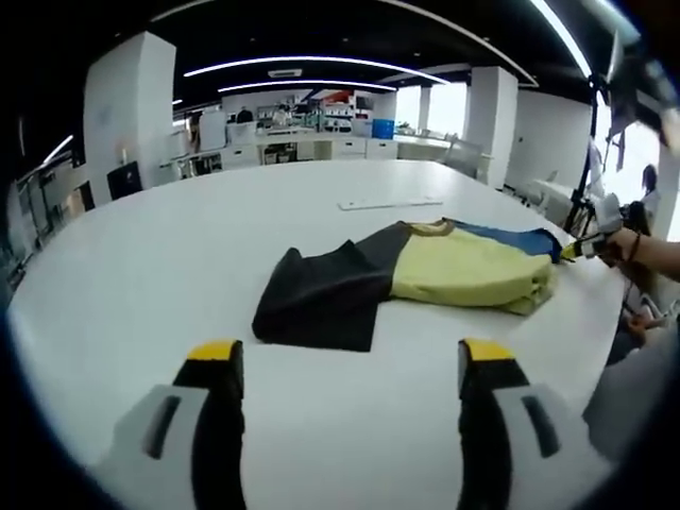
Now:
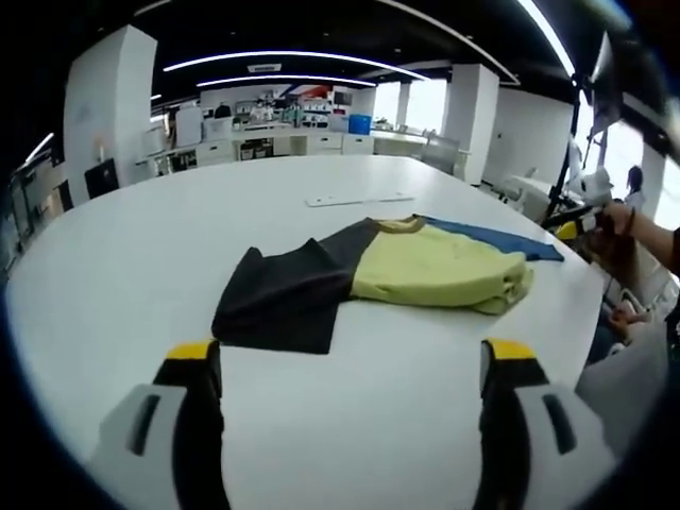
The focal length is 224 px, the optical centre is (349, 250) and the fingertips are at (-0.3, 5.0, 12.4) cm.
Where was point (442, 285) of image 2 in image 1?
[476, 286]
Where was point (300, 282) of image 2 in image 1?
[340, 282]
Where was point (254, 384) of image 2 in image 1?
[295, 381]
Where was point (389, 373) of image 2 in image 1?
[428, 369]
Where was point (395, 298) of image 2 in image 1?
[433, 298]
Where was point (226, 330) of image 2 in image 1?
[267, 329]
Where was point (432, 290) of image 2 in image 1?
[468, 291]
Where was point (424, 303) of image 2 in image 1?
[460, 303]
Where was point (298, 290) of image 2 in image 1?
[338, 290]
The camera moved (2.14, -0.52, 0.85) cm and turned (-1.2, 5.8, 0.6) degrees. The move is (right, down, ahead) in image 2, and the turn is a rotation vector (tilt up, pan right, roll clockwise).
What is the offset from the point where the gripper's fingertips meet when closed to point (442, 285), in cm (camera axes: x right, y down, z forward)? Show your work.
In image 1: (476, 286)
Lens distortion: too large to triangulate
Depth by eye ≈ 26.0 cm
Right of the camera ≈ 11.6 cm
Down from the camera ≈ 4.3 cm
From the fingertips = (right, down, depth) − fingertips = (11.6, 4.3, 26.0) − (-0.3, 5.0, 12.4) = (11.9, -0.7, 13.6) cm
If I closed now, would that point be between the fingertips? no
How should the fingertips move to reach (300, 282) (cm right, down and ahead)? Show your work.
In image 1: (340, 282)
Lens distortion: too large to triangulate
Depth by eye ≈ 26.7 cm
Right of the camera ≈ -6.0 cm
Down from the camera ≈ 3.9 cm
From the fingertips = (right, down, depth) − fingertips = (-6.0, 3.9, 26.7) − (-0.3, 5.0, 12.4) = (-5.7, -1.1, 14.3) cm
If I closed now, would that point be between the fingertips? no
